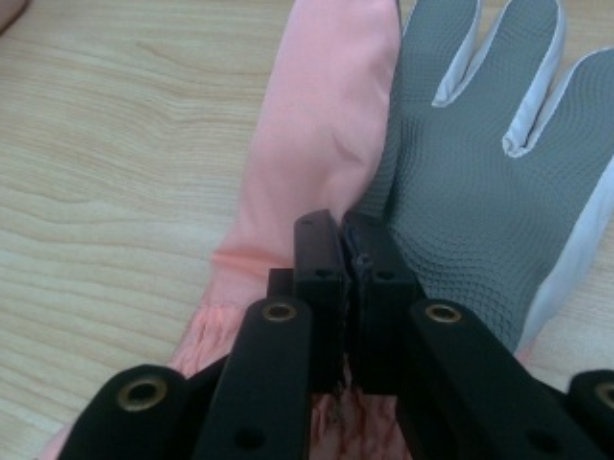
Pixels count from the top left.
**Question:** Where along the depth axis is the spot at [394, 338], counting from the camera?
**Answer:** 7.6 cm

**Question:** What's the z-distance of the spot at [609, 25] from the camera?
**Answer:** 18.0 cm

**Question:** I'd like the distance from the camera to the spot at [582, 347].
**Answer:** 11.9 cm

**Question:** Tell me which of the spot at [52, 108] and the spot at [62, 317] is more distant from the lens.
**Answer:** the spot at [52, 108]

